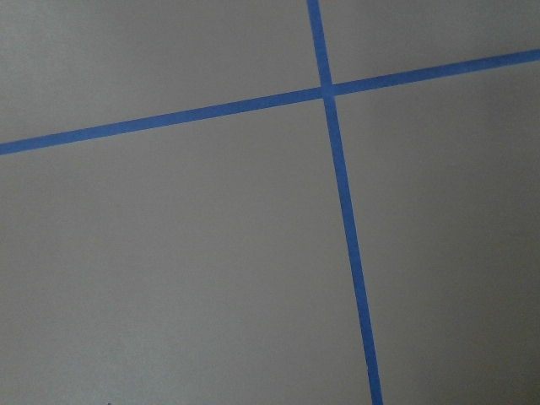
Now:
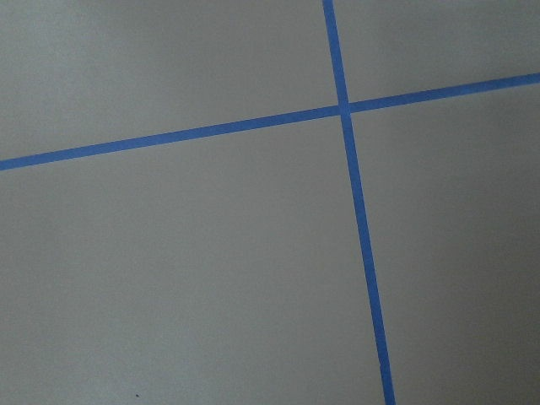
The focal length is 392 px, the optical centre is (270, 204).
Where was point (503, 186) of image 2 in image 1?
[498, 175]
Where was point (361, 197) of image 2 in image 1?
[346, 189]
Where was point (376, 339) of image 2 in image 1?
[363, 341]
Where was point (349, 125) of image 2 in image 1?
[333, 109]
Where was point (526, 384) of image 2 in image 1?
[521, 384]
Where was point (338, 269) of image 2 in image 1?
[322, 267]
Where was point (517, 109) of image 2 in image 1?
[515, 91]
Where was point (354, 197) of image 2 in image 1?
[339, 189]
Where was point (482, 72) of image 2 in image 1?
[477, 51]
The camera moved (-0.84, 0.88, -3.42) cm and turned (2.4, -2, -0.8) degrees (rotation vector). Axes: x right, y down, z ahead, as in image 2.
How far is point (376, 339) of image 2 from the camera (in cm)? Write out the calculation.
Same point in image 1: (363, 341)
Lens distortion: small
Corrected for the turn = (363, 341) rotated by (-2.4, 2, 0.8) degrees = (377, 362)
Shift in y = 362 - 339 = 23 px
Pixels from centre = 362 - 204 = 158 px
Depth = (focal length · move down - pixels from centre · move ahead) / shift = (392 · 0.88 - 158 · (-3.42)) / 23 = (344.96 - (-540.36)) / 23 = 885.32 / 23 = 38.5 cm
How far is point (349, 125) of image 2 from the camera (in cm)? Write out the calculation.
Same point in image 1: (333, 109)
Lens distortion: small
Corrected for the turn = (333, 109) rotated by (-2.4, 2, 0.8) degrees = (348, 127)
Shift in y = 127 - 125 = 2 px, too small to triangulate
Depth ≈ 38.0 cm
